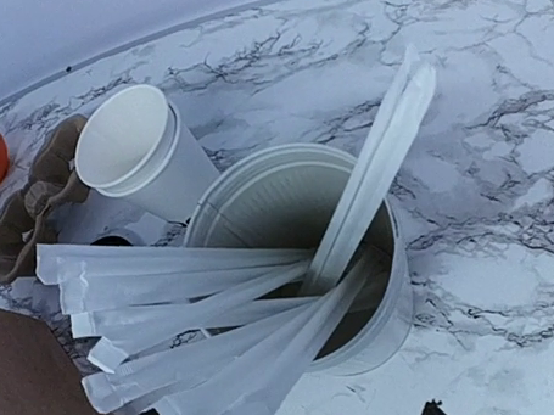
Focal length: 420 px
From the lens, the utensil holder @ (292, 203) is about 244 mm away.
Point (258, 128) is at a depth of 413 mm.
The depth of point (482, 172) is 319 mm.
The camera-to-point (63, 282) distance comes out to 137 mm.
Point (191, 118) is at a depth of 450 mm.
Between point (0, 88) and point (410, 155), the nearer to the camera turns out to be point (410, 155).
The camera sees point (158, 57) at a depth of 521 mm.
